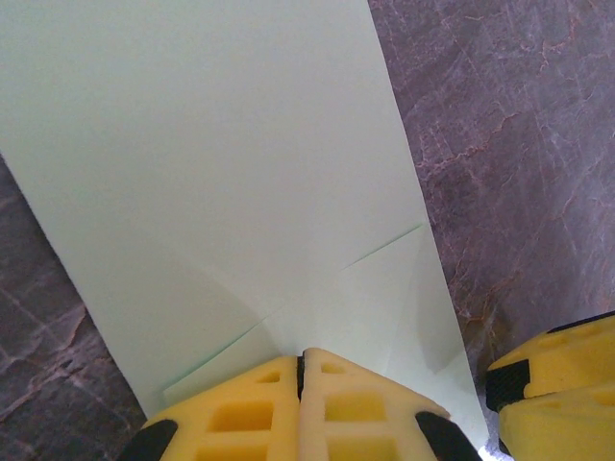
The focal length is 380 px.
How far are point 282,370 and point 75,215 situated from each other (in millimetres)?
51

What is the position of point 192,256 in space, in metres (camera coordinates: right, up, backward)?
(-0.023, -0.005, -0.080)

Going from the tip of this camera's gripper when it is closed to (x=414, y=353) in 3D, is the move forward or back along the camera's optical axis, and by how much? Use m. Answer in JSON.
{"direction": "forward", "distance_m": 0.026}

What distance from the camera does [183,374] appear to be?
8.0cm

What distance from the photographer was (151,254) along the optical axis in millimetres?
76

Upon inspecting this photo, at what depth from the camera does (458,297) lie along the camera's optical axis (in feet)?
0.433

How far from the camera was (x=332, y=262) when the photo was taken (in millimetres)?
101

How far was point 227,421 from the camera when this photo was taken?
0.071m

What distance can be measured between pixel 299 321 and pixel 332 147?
0.046 m

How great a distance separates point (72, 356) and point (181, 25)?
0.069 meters

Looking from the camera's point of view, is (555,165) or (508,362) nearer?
(508,362)

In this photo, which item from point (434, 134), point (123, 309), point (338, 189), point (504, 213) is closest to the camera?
point (123, 309)

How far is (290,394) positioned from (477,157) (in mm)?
109

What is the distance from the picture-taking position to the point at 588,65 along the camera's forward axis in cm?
18.7

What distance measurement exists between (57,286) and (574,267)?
0.211m

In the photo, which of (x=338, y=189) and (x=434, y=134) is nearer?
(x=338, y=189)

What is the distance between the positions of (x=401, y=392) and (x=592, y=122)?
0.196 metres

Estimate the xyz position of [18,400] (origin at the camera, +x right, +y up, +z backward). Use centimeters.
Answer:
(-4.9, -2.9, -6.4)

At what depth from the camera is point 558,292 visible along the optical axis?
6.86 inches

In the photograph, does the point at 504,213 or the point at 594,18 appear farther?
the point at 594,18

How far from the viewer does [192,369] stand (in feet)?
0.265

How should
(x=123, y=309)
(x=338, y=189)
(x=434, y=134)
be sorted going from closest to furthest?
(x=123, y=309) < (x=338, y=189) < (x=434, y=134)

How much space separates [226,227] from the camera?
3.31 inches

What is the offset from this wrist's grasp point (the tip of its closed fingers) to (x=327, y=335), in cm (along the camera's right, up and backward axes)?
(0.5, 0.7, -0.7)

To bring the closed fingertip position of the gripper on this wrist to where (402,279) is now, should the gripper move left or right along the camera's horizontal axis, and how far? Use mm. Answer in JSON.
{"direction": "right", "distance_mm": 29}

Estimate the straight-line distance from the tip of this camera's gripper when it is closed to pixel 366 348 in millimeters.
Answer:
23

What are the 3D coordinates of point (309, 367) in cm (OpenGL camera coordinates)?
(0.1, -2.9, -8.1)
